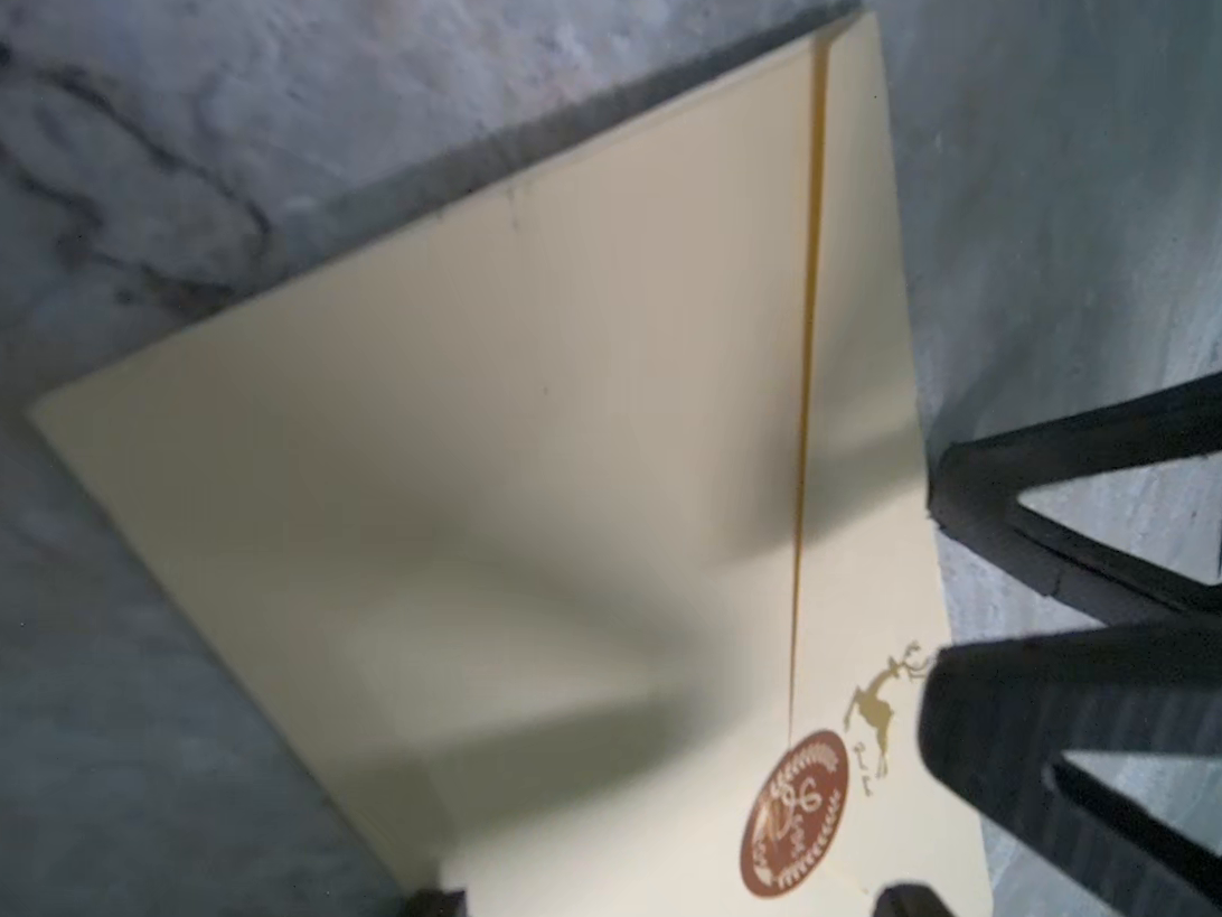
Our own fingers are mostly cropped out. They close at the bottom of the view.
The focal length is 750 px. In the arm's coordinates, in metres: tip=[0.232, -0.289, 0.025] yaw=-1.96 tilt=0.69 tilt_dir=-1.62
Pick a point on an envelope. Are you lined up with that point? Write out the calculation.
Envelope: at (515, 492)
Going straight down, the gripper lands at: (585, 827)
Error right in the picture ≈ -0.009 m
Error up in the picture ≈ 0.049 m
Picture right, in the arm's axes = (cos(yaw), sin(yaw)) = (cos(-1.96), sin(-1.96)) = (-0.379, -0.925)
Picture up, in the arm's axes = (-sin(yaw), cos(yaw)) = (0.925, -0.379)
Move = error right · picture right + error up · picture up = -0.009 · (-0.379, -0.925) + 0.049 · (0.925, -0.379) = (0.049, -0.010) m
Goal = tip + move = (0.232, -0.289) + (0.049, -0.010) = (0.281, -0.299) m
Length of the move = √(0.049² + (-0.010)²) = 0.050 m
Lined up (within 0.02 m)? 0.050 ≥ 0.02, so no
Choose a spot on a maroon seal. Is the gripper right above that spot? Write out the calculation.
Maroon seal: at (798, 804)
Going straight down, the gripper lands at: (585, 827)
Error right in the picture ≈ 0.047 m
Error up in the picture ≈ -0.017 m (measured in the arm's xy plane; from this camera angle, the point appears above the landing spot)
Picture right, in the arm's axes = (cos(yaw), sin(yaw)) = (cos(-1.96), sin(-1.96)) = (-0.379, -0.925)
Picture up, in the arm's axes = (-sin(yaw), cos(yaw)) = (0.925, -0.379)
Move = error right · picture right + error up · picture up = 0.047 · (-0.379, -0.925) + (-0.017) · (0.925, -0.379) = (-0.034, -0.037) m
Goal = tip + move = (0.232, -0.289) + (-0.034, -0.037) = (0.198, -0.326) m
Length of the move = √((-0.034)² + (-0.037)²) = 0.050 m
Lined up (within 0.02 m)? 0.050 ≥ 0.02, so no
